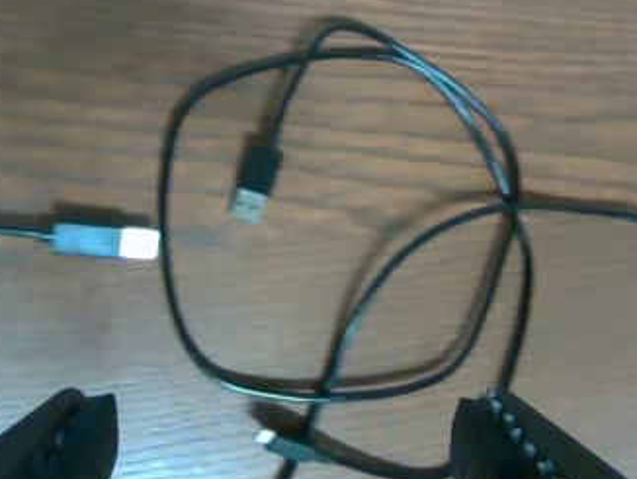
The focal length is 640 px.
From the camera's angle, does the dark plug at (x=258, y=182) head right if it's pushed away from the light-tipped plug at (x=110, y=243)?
Yes
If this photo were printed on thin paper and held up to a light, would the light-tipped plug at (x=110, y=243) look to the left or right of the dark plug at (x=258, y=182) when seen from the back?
Right
